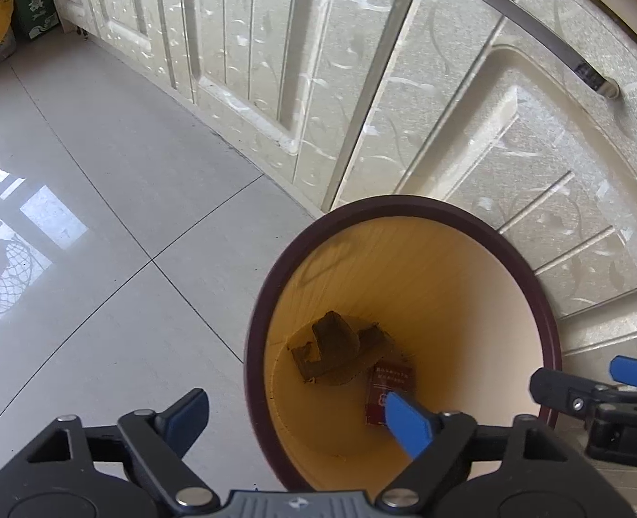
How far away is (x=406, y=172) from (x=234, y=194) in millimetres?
310

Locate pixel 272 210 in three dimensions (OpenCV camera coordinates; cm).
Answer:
(-6.9, -7.6, 53.1)

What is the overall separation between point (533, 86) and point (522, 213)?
10.2cm

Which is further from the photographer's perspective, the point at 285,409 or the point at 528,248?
the point at 285,409

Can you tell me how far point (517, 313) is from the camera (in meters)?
0.265

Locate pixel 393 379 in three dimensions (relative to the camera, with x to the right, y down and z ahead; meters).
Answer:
(0.100, 0.156, 0.431)

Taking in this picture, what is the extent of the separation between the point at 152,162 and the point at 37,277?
273 mm

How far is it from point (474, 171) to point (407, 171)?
70 millimetres

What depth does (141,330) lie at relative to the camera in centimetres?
42.8

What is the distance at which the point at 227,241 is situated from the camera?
1.640 ft

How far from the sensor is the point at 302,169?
1.406ft

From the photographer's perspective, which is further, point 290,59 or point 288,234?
point 288,234

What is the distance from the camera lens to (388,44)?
0.223 meters

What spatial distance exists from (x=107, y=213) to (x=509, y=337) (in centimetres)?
57.2

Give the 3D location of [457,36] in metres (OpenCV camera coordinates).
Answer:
(0.091, -0.149, 0.180)

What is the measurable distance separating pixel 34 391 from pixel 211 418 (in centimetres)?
28.4

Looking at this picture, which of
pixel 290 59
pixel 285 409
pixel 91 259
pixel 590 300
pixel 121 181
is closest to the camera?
pixel 590 300

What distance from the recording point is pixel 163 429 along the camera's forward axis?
0.086m

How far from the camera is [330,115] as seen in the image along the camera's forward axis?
0.328 metres

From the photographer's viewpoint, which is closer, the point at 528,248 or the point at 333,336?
the point at 528,248

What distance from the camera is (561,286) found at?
23.8 centimetres

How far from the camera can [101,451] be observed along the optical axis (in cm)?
7.1

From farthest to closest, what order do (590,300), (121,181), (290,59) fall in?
(121,181) > (290,59) > (590,300)
